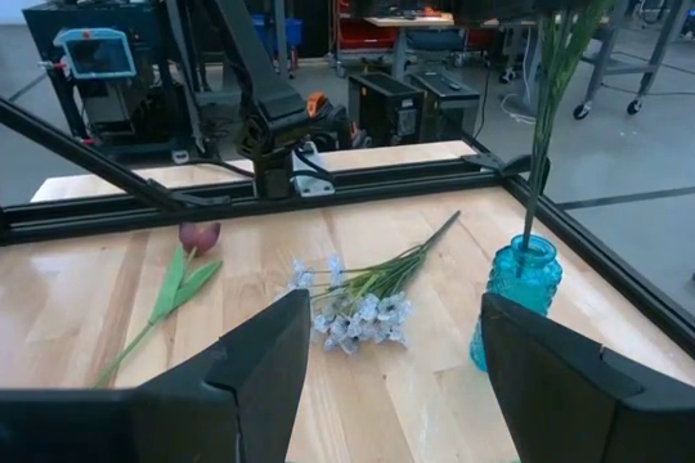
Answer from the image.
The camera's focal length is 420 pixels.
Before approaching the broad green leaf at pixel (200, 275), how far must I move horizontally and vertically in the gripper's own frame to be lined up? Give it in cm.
Left 19.2 cm and down 15.6 cm.
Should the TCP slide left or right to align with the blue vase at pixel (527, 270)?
Right.
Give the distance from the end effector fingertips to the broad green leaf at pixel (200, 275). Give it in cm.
41.1 cm.
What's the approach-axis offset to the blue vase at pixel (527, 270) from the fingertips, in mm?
198 mm.
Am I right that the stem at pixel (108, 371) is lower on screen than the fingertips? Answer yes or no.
Yes.
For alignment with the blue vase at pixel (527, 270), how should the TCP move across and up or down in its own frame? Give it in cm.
Right 12.1 cm and down 8.6 cm.
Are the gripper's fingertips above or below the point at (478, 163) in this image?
Below.
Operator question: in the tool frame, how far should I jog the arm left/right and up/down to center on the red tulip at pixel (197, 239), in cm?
Left 20.6 cm and down 12.8 cm.
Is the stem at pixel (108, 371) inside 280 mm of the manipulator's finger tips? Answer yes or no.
No.
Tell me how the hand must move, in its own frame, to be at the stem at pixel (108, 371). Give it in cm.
Left 23.8 cm, down 19.3 cm and forward 21.0 cm.
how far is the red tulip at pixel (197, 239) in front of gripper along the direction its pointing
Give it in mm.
370 mm.
